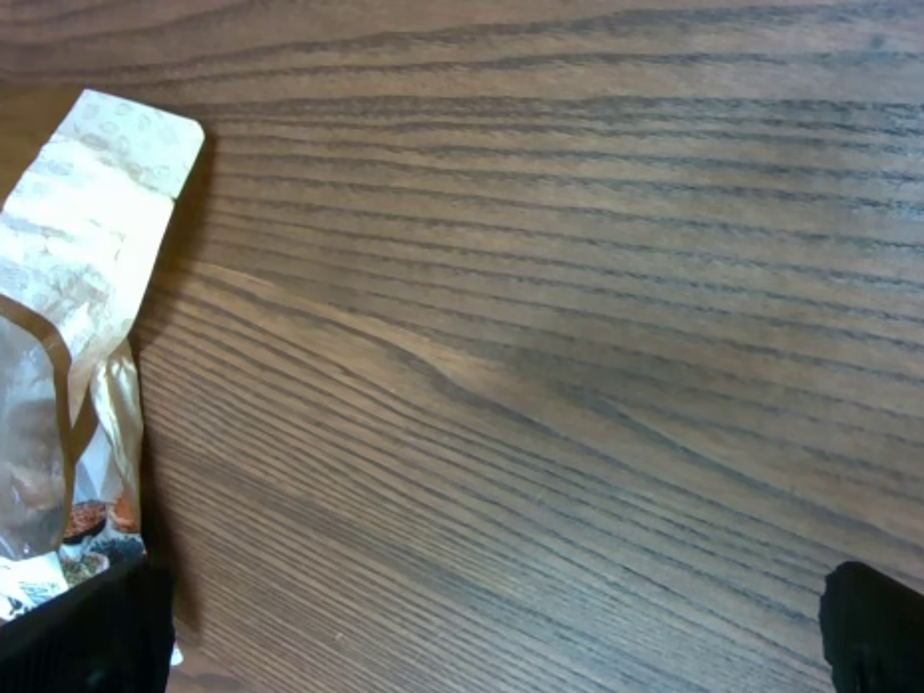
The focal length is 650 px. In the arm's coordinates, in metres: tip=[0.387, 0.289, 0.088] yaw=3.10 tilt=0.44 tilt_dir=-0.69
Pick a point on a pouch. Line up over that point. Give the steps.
Pouch: at (20, 359)
Where the gripper would land: (634, 427)
Gap right in the image: about -0.196 m
Gap up in the image: about 0.014 m
Image right, in the arm's axes = (cos(yaw), sin(yaw)) = (cos(3.10), sin(3.10)) = (-0.999, 0.042)
Image up, in the arm's axes = (-sin(yaw), cos(yaw)) = (-0.042, -0.999)
Move = gap right * image right + gap up * image up = -0.196 * (-0.999, 0.042) + 0.014 * (-0.042, -0.999) = (0.195, -0.022) m
Goal = tip + move = (0.387, 0.289) + (0.195, -0.022) = (0.582, 0.267) m
Distance to move = sqrt(0.195^2 + (-0.022)^2) = 0.196 m
Lined up already (within 0.02 m)? 0.196 >= 0.02, so no
